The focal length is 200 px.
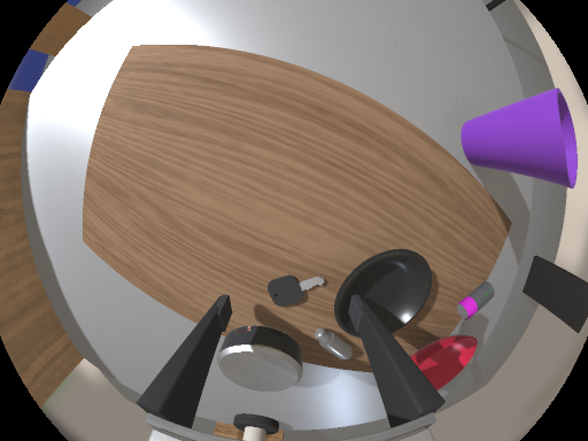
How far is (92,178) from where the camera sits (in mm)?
140

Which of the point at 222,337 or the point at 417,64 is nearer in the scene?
the point at 417,64

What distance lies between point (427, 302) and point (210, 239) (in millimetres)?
227

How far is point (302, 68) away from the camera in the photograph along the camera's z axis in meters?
0.121

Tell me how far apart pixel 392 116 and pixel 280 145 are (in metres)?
0.093

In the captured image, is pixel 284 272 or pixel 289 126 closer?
pixel 289 126

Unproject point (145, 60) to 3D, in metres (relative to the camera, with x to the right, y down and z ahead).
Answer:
(-0.155, -0.167, 0.113)

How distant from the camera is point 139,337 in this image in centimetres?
19.2

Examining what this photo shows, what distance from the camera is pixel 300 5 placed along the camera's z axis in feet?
0.341

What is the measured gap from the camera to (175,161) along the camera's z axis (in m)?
0.138

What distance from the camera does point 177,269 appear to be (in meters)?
0.160

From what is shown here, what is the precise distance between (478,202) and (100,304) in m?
0.531

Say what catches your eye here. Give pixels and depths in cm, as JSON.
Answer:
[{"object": "bowl", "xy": [386, 288], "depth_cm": 15.6}, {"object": "can", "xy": [261, 358], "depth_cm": 13.9}, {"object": "key", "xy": [291, 289], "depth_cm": 15.8}, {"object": "plug", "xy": [333, 343], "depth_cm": 15.7}, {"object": "battery", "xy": [476, 300], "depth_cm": 14.6}]

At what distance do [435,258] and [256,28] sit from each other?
0.893 ft

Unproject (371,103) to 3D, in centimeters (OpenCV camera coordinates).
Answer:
(6.1, -9.1, 12.7)

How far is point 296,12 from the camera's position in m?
0.107

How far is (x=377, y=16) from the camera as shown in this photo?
4.08 inches
